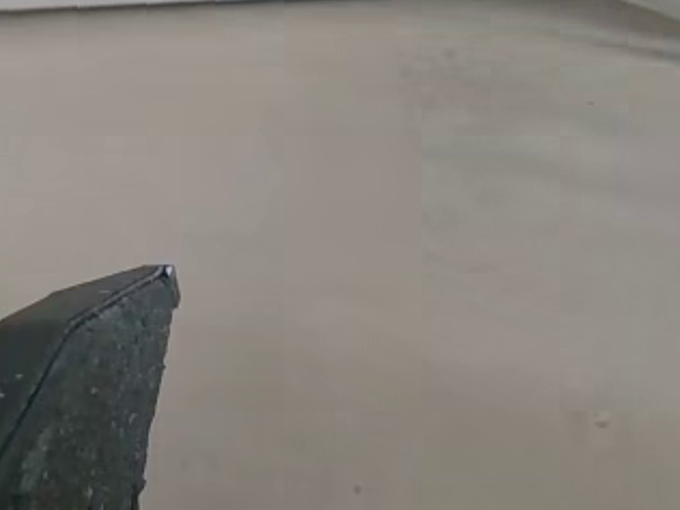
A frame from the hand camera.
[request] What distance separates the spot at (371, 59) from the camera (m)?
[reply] 0.308 m
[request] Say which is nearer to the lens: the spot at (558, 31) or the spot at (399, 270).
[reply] The spot at (399, 270)
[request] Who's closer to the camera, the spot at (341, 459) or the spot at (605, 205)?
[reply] The spot at (341, 459)
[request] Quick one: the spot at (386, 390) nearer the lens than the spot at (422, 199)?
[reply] Yes
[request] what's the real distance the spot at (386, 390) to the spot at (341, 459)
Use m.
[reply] 0.021 m
